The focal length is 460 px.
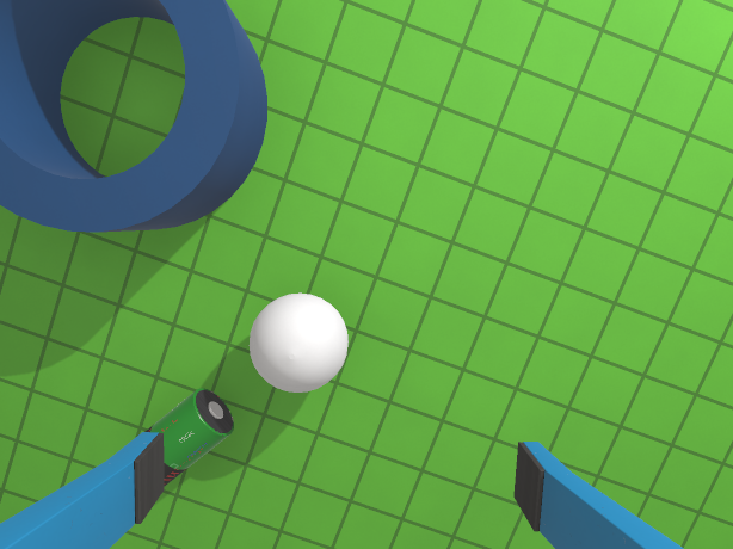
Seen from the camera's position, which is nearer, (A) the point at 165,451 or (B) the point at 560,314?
(A) the point at 165,451

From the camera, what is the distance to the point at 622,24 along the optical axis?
0.21m

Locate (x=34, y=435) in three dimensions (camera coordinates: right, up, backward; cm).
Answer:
(-16.6, -8.0, -22.6)

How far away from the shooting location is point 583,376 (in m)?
0.22

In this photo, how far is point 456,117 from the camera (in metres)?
0.21

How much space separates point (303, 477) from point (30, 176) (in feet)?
0.58

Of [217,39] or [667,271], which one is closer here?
[217,39]

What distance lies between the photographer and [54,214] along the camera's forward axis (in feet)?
0.55

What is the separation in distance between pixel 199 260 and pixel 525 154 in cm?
16.1

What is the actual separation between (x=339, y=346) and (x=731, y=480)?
0.21 meters

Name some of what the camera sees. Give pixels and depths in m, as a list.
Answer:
- battery (192, 430): 0.199 m
- ball (299, 343): 0.178 m

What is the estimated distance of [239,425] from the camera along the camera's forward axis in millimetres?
226

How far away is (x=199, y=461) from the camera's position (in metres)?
0.23

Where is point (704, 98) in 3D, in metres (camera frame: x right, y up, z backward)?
(0.154, 0.080, -0.210)

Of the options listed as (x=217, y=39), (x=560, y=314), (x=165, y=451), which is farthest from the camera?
(x=560, y=314)

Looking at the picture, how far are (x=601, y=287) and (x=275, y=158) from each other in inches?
6.53

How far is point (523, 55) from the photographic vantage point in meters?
0.21

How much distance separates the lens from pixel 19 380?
0.731 feet
